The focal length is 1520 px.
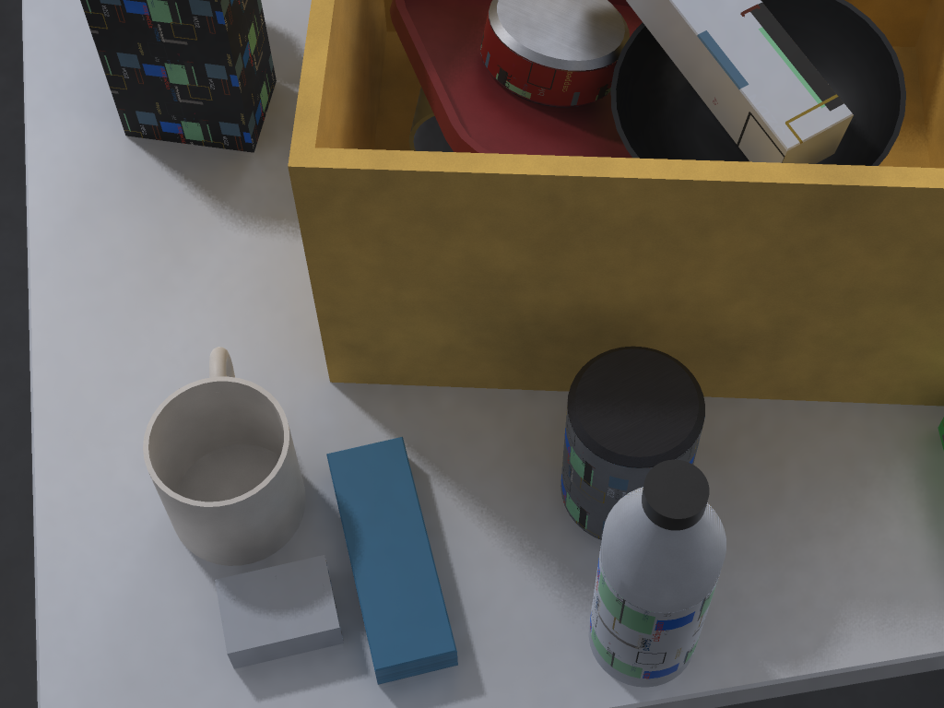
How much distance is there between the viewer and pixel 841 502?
90.2 cm

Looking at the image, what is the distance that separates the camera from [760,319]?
2.818 feet

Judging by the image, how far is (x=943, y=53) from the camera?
39.33 inches

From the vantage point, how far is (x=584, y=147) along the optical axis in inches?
34.56

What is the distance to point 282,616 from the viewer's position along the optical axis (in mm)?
844

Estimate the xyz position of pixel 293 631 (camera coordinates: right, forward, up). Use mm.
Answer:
(-99, 840, -153)

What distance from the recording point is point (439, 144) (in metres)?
1.02

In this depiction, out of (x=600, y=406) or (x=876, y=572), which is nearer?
(x=600, y=406)

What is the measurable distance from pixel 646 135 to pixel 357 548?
289mm

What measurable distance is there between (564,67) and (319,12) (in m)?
0.15

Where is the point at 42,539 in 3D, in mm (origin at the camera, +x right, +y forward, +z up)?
(-253, 898, -110)

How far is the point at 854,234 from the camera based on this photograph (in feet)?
2.57

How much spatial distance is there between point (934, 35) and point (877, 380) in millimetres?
266

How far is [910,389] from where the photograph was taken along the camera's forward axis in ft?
3.01

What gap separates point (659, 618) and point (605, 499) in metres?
0.10

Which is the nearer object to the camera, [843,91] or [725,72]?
[725,72]

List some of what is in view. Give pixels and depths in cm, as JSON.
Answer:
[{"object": "block", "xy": [278, 611], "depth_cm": 84.6}, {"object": "can", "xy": [625, 428], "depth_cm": 80.5}]
